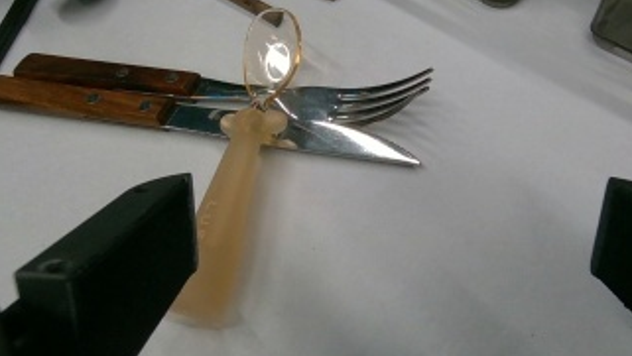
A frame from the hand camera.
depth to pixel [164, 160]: 180 mm
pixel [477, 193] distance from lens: 146 mm
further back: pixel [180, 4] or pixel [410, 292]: pixel [180, 4]
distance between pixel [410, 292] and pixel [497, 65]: 108 mm
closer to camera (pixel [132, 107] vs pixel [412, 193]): pixel [412, 193]
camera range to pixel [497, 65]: 179 mm
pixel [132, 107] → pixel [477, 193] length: 145 mm
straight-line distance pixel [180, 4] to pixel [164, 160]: 115 mm
